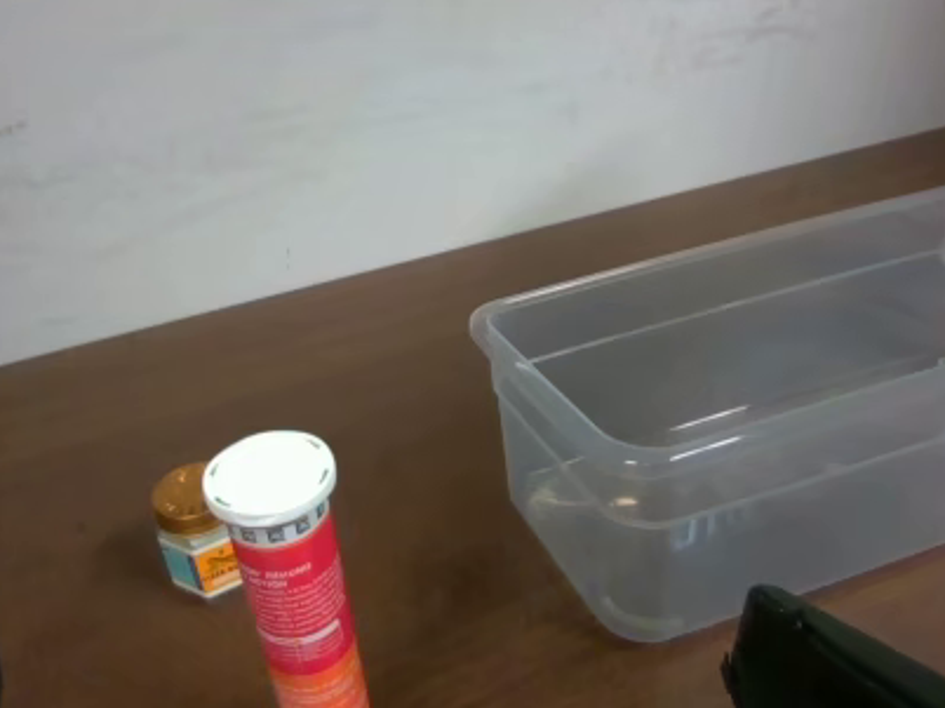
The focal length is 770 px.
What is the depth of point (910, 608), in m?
0.292
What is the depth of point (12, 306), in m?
0.583
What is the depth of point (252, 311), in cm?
62.3
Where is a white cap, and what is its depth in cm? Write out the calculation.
Pixel: (271, 473)
Edge pixels: (208, 499), (333, 457)
Apparent size = sqrt((333 - 208)^2 + (499 - 457)^2) = 132 px
Actual size ≈ 3.1 cm
Depth = focal length * actual size / apparent size = 770 * 3.1 / 132 = 18.1 cm
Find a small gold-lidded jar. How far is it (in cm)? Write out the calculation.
Pixel: (193, 535)
Edge pixels: (171, 472), (212, 595)
Apparent size = sqrt((212 - 171)^2 + (595 - 472)^2) = 130 px
Actual size ≈ 5.8 cm
Depth = focal length * actual size / apparent size = 770 * 5.8 / 130 = 34.4 cm
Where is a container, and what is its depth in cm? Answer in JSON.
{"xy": [852, 405], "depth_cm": 24.5}
